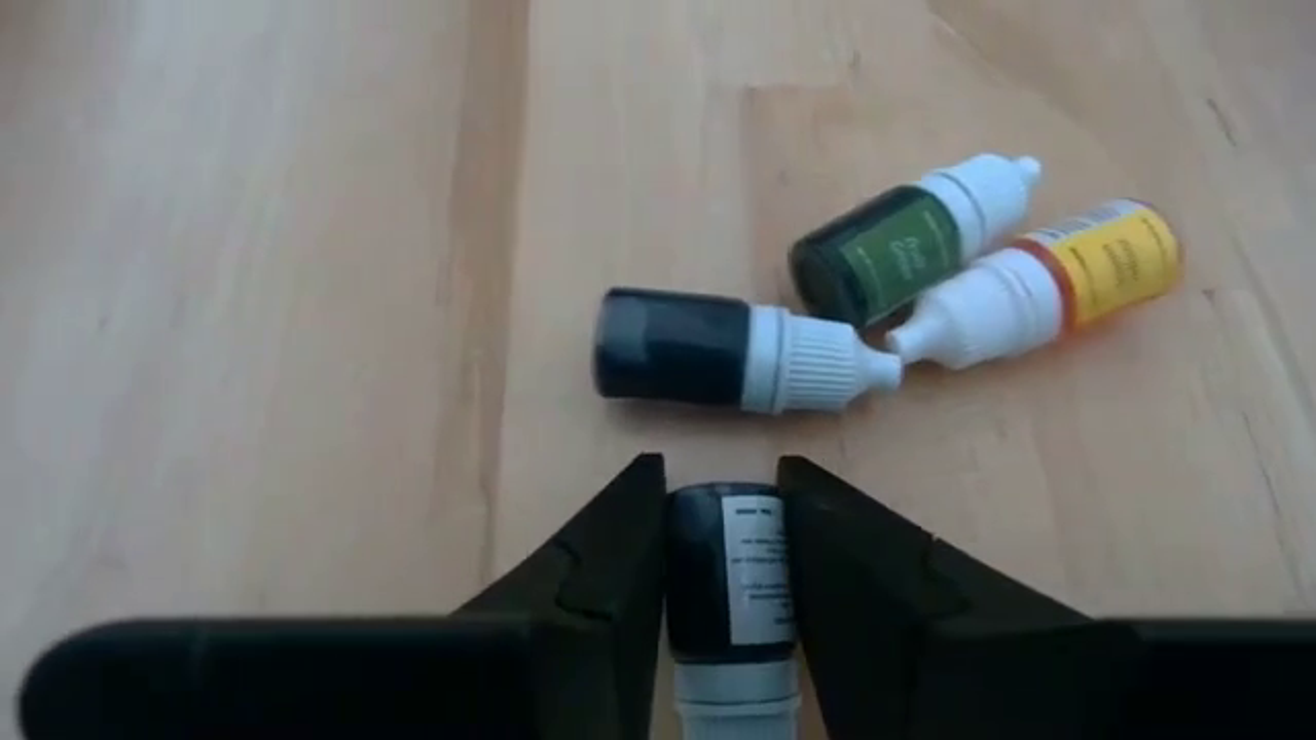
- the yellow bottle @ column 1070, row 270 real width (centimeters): 1.5
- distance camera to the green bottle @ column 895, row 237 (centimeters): 9.8
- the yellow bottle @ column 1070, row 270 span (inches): 1.8
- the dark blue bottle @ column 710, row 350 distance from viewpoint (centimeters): 9.5
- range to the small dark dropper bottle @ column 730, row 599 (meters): 0.083
